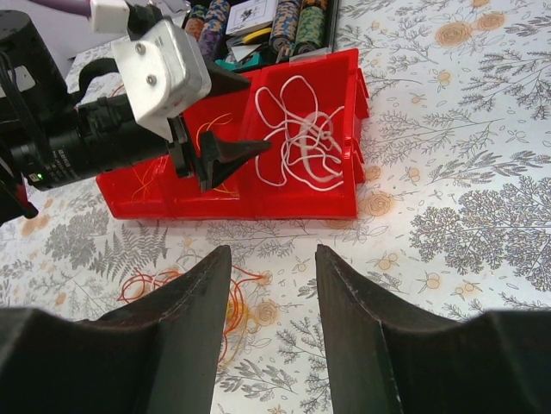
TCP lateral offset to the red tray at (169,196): left: 13.6 cm
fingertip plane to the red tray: 21.1 cm
